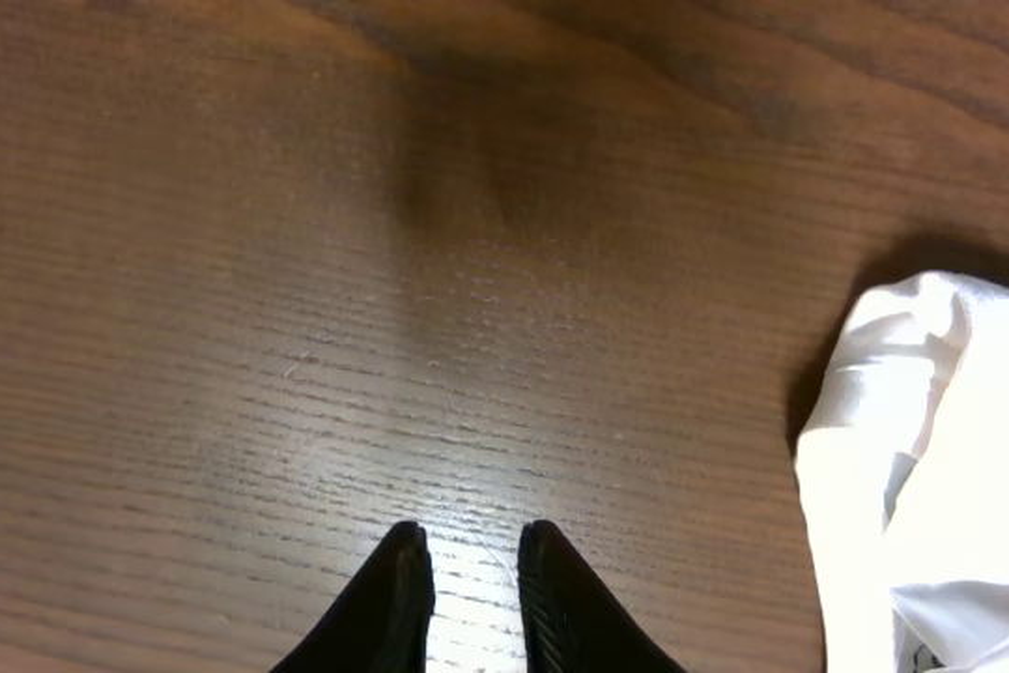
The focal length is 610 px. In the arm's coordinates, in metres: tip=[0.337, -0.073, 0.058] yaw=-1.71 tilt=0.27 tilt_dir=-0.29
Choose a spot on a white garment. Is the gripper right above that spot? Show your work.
White garment: pixel (933, 440)
Where the gripper would land: (461, 416)
Offset right in the picture ≈ 0.118 m
Offset up in the picture ≈ -0.001 m
Picture right, in the arm's axes = (cos(yaw), sin(yaw)) = (cos(-1.71), sin(-1.71)) = (-0.139, -0.990)
Picture up, in the arm's axes = (-sin(yaw), cos(yaw)) = (0.990, -0.139)
Move = offset right * picture right + offset up * picture up = 0.118 * (-0.139, -0.990) + (-0.001) * (0.990, -0.139) = (-0.017, -0.117) m
Goal = tip + move = (0.337, -0.073) + (-0.017, -0.117) = (0.320, -0.190) m
Distance to move = sqrt((-0.017)^2 + (-0.117)^2) = 0.118 m
Lined up (within 0.02 m)? 0.118 >= 0.02, so no
